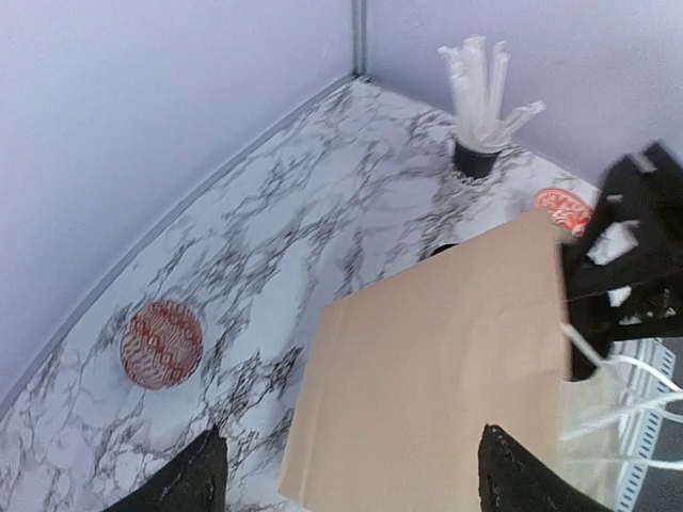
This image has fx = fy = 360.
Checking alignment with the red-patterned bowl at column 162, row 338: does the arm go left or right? left
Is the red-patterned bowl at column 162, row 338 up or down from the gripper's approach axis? down
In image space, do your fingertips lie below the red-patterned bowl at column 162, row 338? yes
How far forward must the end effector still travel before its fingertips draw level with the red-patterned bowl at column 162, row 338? roughly 29.3 centimetres
